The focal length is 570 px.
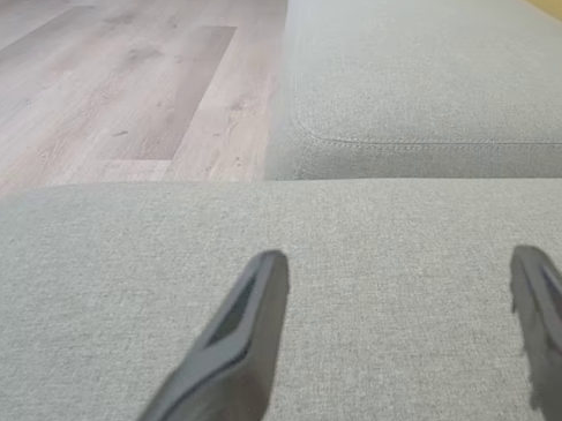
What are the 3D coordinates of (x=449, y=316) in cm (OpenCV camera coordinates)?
(8.8, 5.6, 28.6)

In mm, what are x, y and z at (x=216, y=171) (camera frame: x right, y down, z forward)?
(-134, -85, 1275)

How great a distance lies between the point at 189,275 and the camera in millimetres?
340

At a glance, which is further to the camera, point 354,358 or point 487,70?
point 487,70

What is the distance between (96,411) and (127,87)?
5.231 ft

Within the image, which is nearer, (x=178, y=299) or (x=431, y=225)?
(x=178, y=299)

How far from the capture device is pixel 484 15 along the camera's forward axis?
977mm

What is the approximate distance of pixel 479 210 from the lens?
386mm

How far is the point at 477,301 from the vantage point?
0.961 feet

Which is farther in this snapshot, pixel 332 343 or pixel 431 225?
pixel 431 225

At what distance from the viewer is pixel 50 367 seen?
289mm

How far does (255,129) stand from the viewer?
148.5 centimetres

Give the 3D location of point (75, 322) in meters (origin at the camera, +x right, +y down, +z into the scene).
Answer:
(-0.104, 0.058, 0.315)

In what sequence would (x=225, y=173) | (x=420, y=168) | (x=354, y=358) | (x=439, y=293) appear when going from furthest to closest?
(x=225, y=173) > (x=420, y=168) > (x=439, y=293) > (x=354, y=358)

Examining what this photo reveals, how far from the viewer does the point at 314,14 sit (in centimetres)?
103.9

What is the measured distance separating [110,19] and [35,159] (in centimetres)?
130.6

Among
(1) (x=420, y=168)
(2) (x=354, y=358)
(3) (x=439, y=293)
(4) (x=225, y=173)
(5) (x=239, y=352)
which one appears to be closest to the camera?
(5) (x=239, y=352)

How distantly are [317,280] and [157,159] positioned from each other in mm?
1065

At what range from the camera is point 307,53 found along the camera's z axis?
83.5 cm

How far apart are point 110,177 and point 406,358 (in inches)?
43.31

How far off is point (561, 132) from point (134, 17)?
224.4 centimetres

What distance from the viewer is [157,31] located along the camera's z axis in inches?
91.32

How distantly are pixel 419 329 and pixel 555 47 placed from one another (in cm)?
70.2
